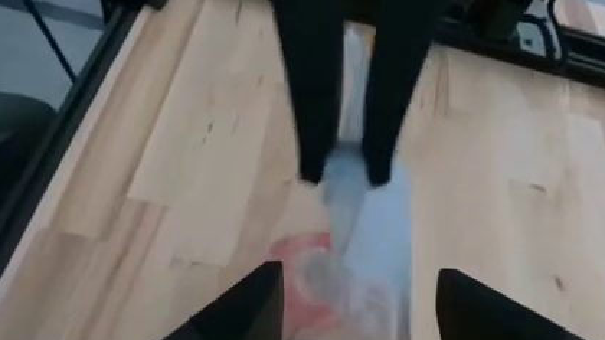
Distance of point <487, 104> from the lens, in cm?
=> ~48.1 cm
point <85, 7> or point <218, 186> nearer to camera
=> Point <218, 186>
What is the range offset of point <42, 78> behind point <460, 330>, in cm?
=> ~137.8 cm
Tell me the distance from the viewpoint to point <584, 317>. Answer in cm.
=> ~35.5 cm
Depth reading at point <90, 59>, in cm?
=> ~41.3 cm
